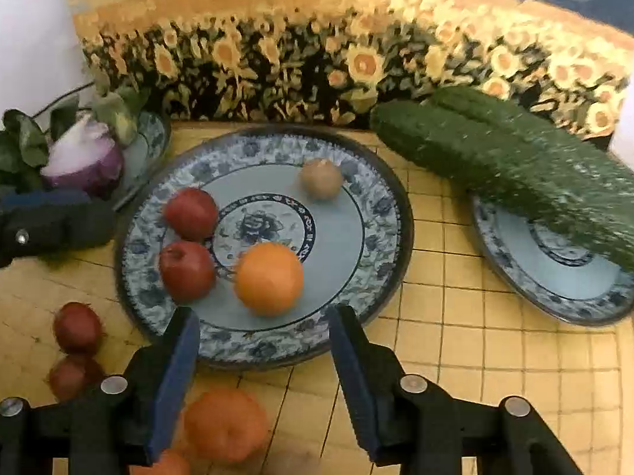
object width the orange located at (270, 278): 1.3 in
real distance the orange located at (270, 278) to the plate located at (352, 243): 2.4 in
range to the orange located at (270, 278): 6.5 in
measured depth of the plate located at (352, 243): 7.9 in
